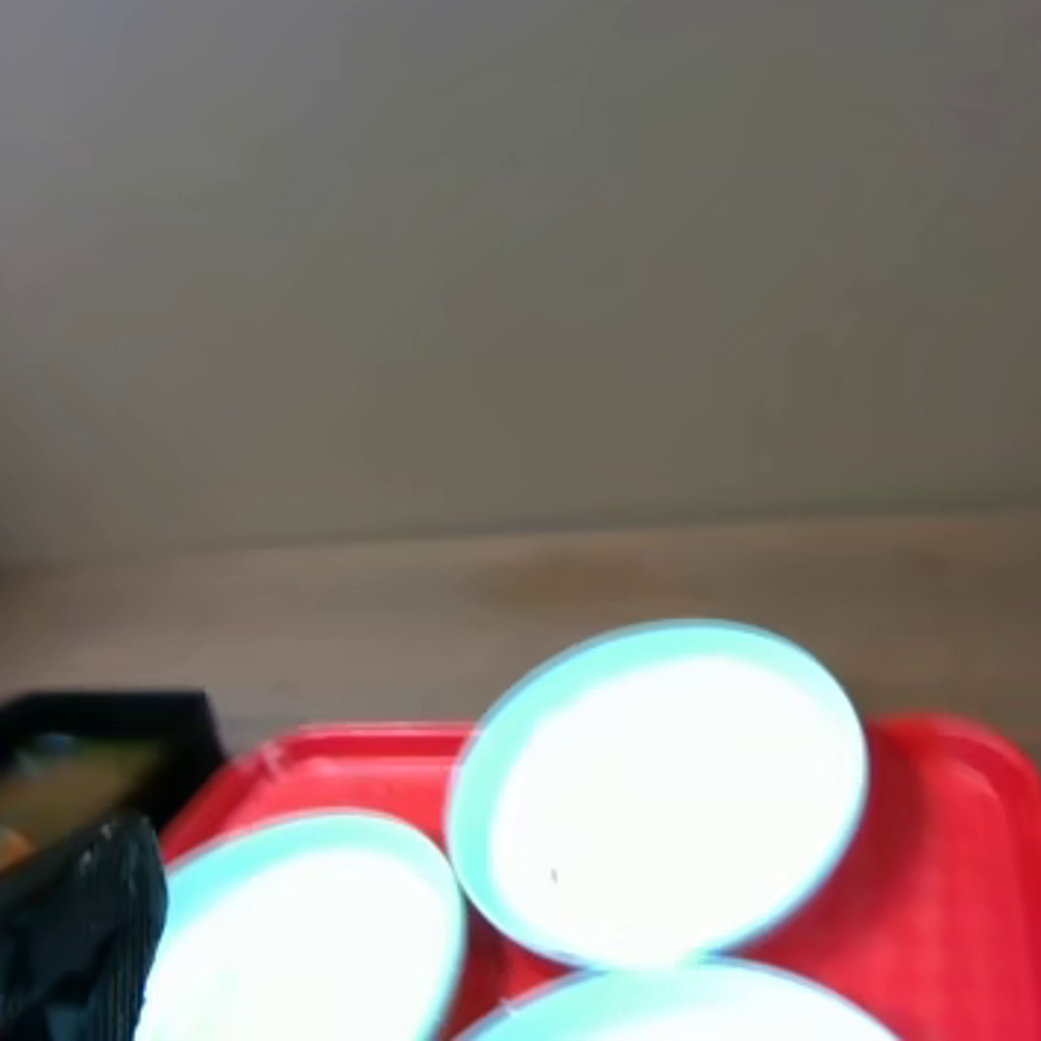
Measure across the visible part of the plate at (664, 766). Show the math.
Real size ≈ 18.2 cm
Edge pixels: (450, 794), (863, 794)
Size in the image = 863 - 450 = 413 px
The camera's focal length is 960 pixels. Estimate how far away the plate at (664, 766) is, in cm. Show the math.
Distance = focal length · real size / size in the image = 960 · 18.2 / 413 = 42.3 cm
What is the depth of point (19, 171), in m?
0.738
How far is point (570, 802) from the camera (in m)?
0.438
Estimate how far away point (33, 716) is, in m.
0.614
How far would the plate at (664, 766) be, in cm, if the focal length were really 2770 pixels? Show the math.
Distance = focal length · real size / size in the image = 2770 · 18.2 / 413 = 122.1 cm
